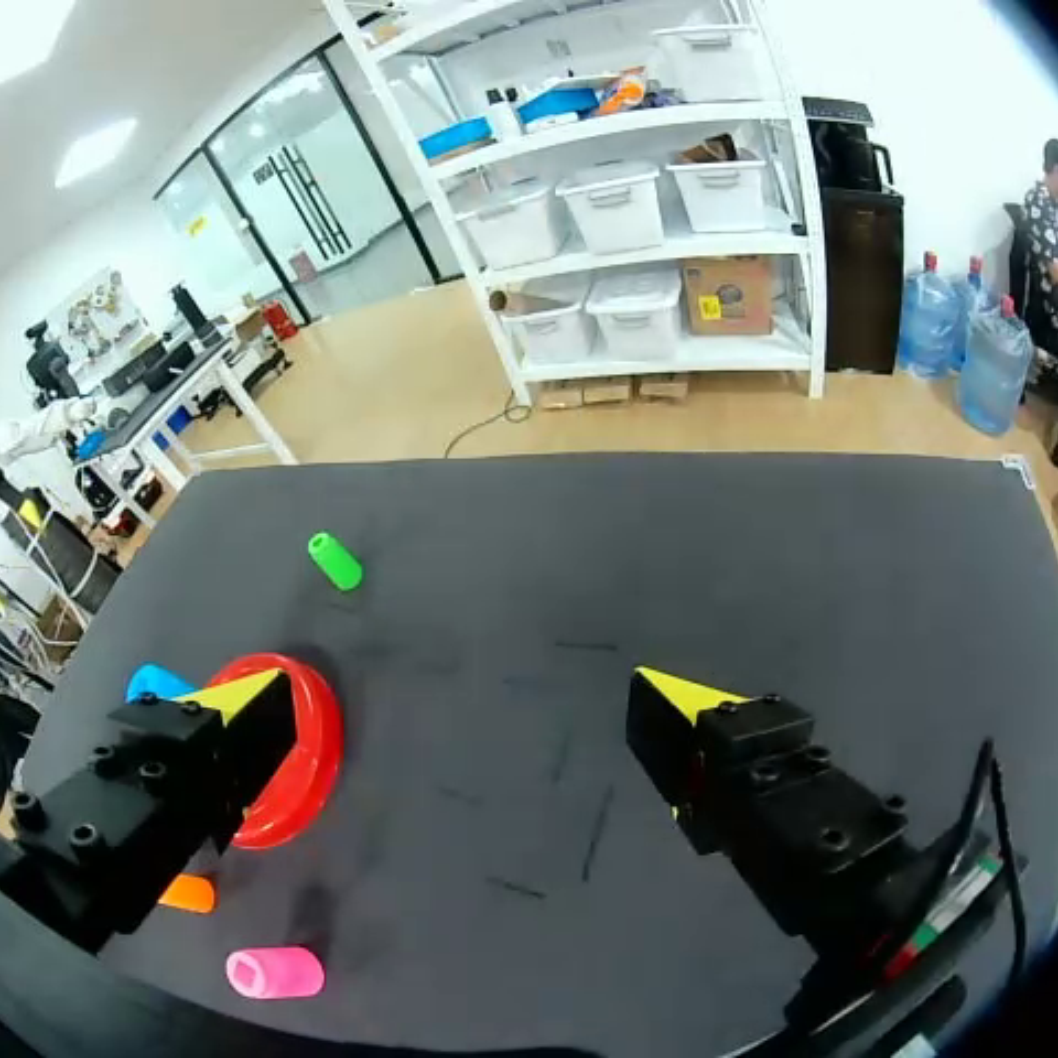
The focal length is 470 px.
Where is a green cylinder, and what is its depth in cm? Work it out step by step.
Location: (329, 552)
Endpoints: (314, 535), (355, 584)
Apparent span = √((355 - 314)² + (584 - 535)²) = 64 px
Real span ≈ 5.7 cm
Depth = focal length × real span / apparent span = 470 × 5.7 / 64 = 41.9 cm
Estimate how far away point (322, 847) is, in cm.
24.9
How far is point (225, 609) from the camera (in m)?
0.464
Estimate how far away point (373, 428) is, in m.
2.098
